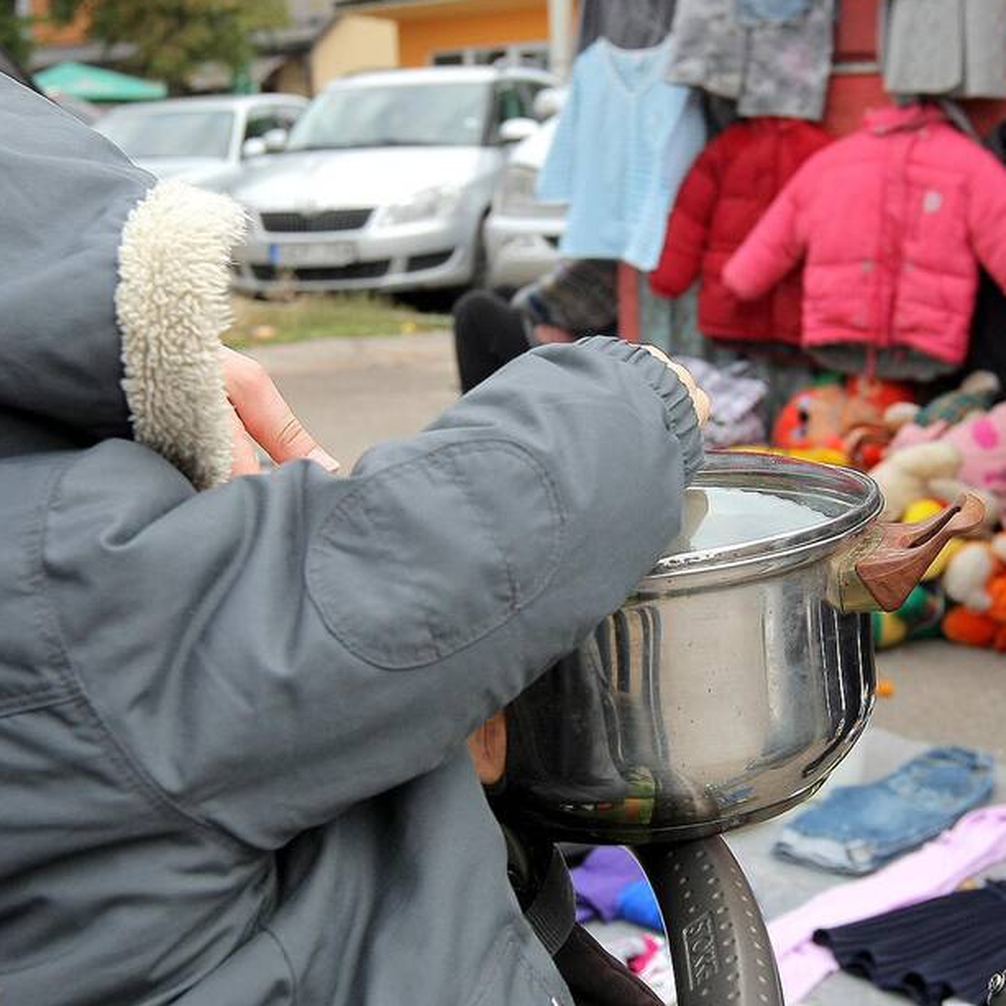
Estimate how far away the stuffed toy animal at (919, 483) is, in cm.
424.6
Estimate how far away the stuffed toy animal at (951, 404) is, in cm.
459.8
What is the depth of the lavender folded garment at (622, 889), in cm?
279.1
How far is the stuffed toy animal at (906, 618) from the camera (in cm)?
418.0
